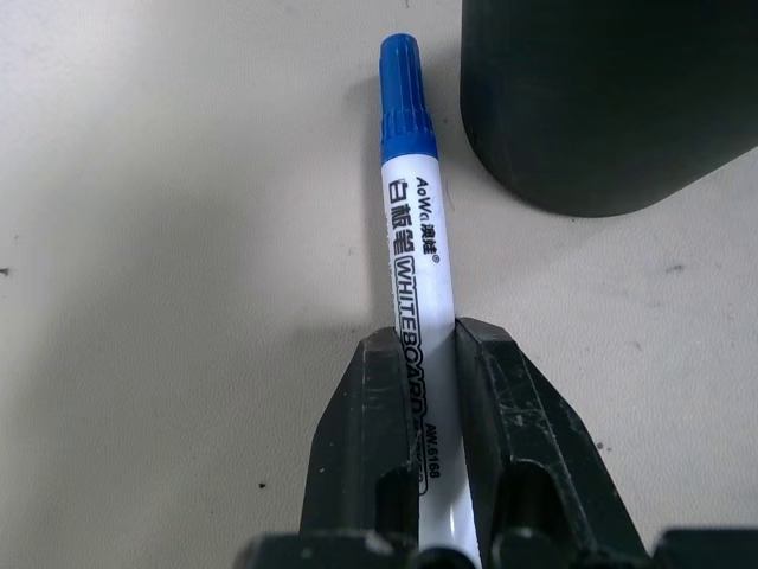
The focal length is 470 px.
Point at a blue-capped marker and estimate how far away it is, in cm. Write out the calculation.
Pixel: (415, 210)
Edge pixels: (394, 304), (452, 298)
Apparent size = sqrt((452 - 394)**2 + (304 - 298)**2) = 58 px
Actual size ~ 1.2 cm
Distance from the camera = focal length * actual size / apparent size = 470 * 1.2 / 58 = 9.7 cm
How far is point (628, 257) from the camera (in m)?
0.111
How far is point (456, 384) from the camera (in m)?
0.095
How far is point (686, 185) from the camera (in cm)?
10.5
